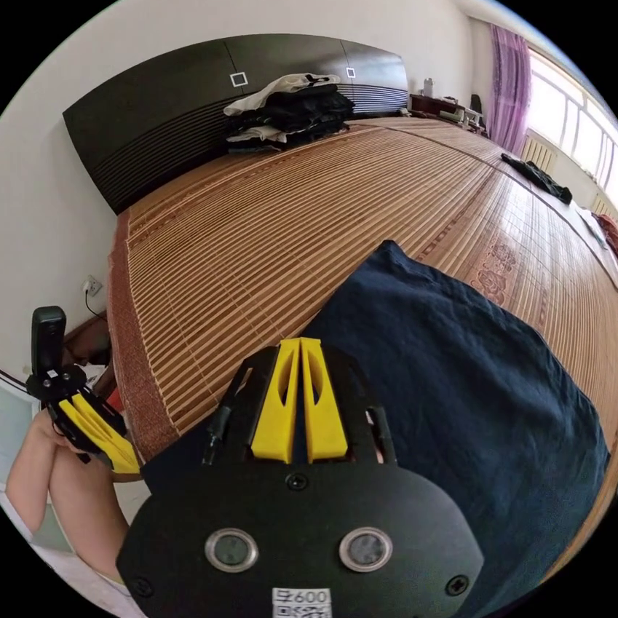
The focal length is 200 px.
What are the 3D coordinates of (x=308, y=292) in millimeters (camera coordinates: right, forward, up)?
(-1, 252, 20)

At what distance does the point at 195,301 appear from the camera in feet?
0.86

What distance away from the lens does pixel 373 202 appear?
0.35m

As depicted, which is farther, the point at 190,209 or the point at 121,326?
the point at 190,209

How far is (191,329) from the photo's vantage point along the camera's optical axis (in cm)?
23.8

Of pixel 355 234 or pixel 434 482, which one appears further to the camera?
pixel 355 234

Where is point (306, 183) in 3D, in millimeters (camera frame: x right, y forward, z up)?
(-3, 411, 280)

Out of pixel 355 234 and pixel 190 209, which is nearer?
pixel 355 234

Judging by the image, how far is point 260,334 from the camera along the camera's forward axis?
0.23 meters

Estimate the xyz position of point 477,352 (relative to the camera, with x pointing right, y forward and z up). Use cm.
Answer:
(18.6, 17.6, -4.5)

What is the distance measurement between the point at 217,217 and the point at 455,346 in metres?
0.46

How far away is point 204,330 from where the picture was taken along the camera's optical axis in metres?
0.24

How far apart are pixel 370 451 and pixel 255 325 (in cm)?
20.3

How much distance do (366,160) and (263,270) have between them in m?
0.47

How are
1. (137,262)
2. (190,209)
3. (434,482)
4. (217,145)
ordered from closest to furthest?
(434,482), (137,262), (190,209), (217,145)

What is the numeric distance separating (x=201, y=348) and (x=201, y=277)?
119mm

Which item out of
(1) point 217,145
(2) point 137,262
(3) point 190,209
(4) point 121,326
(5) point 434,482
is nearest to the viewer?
(5) point 434,482

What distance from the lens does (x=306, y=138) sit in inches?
23.57

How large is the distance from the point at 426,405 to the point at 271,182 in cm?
51.9

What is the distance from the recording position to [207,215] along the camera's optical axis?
1.261 feet

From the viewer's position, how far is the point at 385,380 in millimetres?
180

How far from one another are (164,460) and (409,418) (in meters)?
0.23

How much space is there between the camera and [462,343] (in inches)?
7.31
